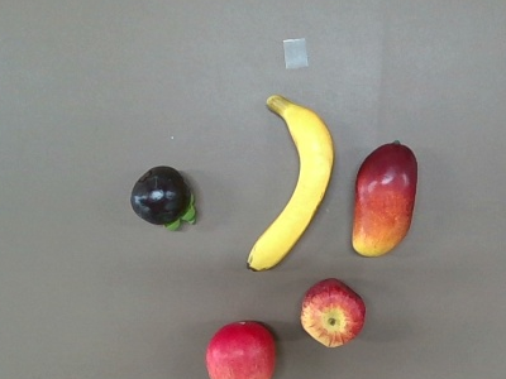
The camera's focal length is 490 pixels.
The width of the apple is 6.9 cm.
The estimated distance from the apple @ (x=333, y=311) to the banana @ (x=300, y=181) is 14.0 cm.
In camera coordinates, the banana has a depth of 51.4 cm.
